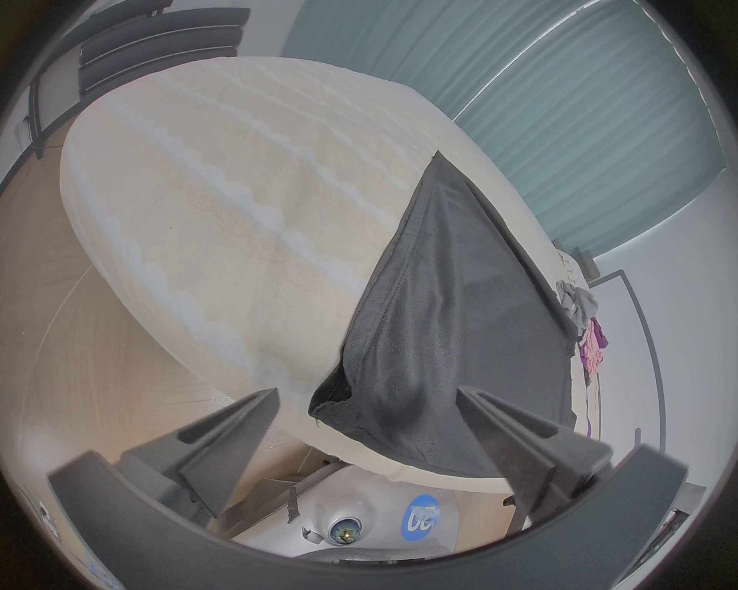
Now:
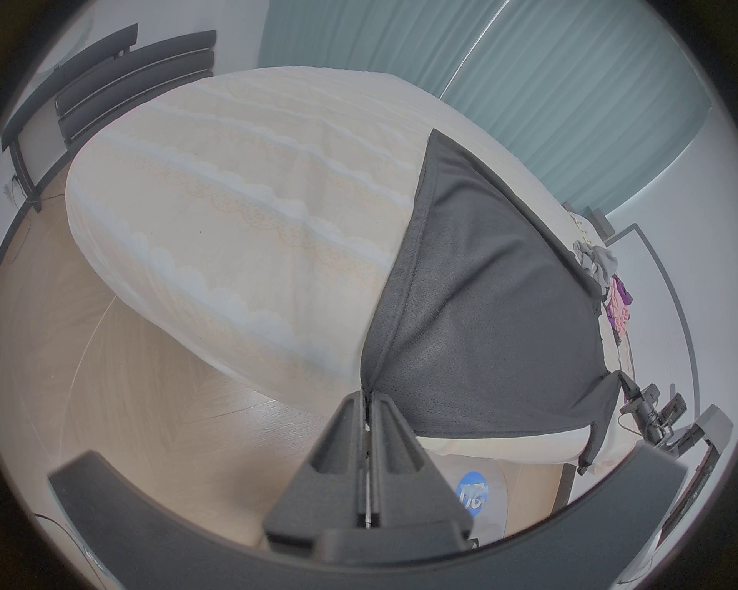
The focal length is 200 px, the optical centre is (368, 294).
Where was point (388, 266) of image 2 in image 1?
[358, 291]
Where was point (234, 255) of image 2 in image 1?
[200, 259]
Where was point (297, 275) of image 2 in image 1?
[259, 289]
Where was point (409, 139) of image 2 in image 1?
[410, 156]
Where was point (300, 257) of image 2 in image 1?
[265, 271]
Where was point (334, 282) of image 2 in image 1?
[297, 302]
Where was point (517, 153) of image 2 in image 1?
[517, 185]
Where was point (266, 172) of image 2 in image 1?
[250, 172]
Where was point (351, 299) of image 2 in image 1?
[311, 323]
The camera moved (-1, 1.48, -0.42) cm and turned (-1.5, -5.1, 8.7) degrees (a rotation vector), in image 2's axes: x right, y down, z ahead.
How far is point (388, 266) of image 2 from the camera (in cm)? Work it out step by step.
Match in image 1: (358, 291)
Lens distortion: small
With the camera's turn undone = (358, 291) rotated by (1.5, 5.1, -8.7) degrees = (375, 286)
Disparity in y = 286 − 266 = 20 px
Pixels from centre = 286 − 294 = -8 px
Depth = (focal length × move down − pixels from centre × move ahead) ÷ disparity = (200 × 1.48 − (-8) × (-0.42)) ÷ 20 = (296 − 3.36) ÷ 20 = 292.64 ÷ 20 = 14.6 cm
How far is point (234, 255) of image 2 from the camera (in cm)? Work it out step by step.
Match in image 1: (200, 259)
Lens distortion: too large to triangulate
Depth by eye ≈ 10.5 cm
